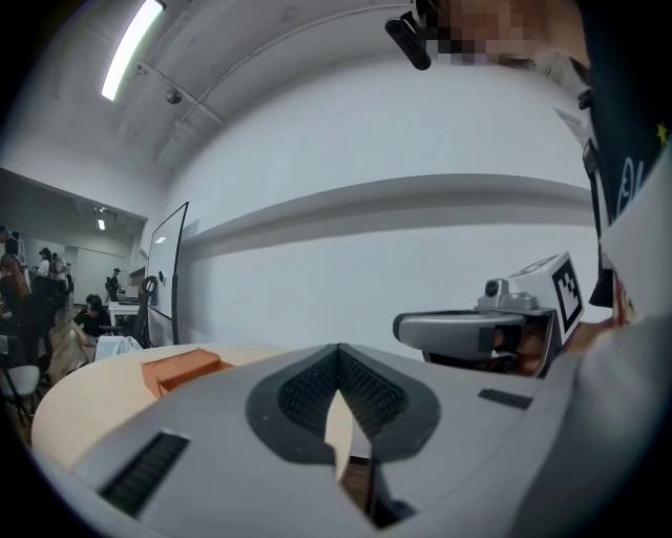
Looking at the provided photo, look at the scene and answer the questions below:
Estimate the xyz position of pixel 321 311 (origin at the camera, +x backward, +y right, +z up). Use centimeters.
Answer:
(-75.1, -6.8, -20.3)

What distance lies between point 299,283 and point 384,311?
0.443 metres

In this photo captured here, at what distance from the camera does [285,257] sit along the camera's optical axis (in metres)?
0.866

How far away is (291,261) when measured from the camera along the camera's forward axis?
84.8 centimetres

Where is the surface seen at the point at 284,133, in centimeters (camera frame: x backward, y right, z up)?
(-83.6, -34.4, 90.3)

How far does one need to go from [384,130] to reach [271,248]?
87.9 centimetres

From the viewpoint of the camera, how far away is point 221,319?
1009 millimetres

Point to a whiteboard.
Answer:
(166,274)

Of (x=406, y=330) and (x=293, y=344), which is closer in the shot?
(x=406, y=330)

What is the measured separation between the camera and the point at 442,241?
1.990 feet

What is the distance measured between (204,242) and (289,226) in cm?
99.9

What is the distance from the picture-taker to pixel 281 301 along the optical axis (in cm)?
83.7

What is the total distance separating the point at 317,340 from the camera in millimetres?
738

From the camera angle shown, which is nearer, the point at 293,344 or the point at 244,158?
the point at 293,344

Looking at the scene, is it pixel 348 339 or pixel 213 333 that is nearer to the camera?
pixel 348 339

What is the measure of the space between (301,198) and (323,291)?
45.8 cm

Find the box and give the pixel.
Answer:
(180, 368)

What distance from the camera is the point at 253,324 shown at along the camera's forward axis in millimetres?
889

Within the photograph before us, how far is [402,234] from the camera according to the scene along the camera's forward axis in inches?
26.34
